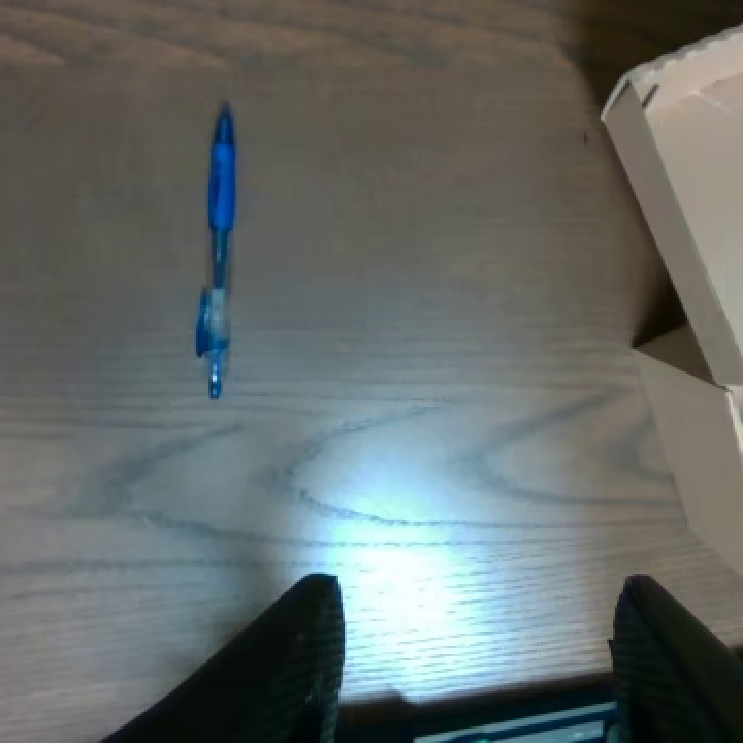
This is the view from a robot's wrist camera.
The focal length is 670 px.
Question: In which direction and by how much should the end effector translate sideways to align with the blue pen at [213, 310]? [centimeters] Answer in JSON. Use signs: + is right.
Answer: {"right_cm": -13.3}

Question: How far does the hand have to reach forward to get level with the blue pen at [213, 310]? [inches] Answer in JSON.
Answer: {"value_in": 9.9}

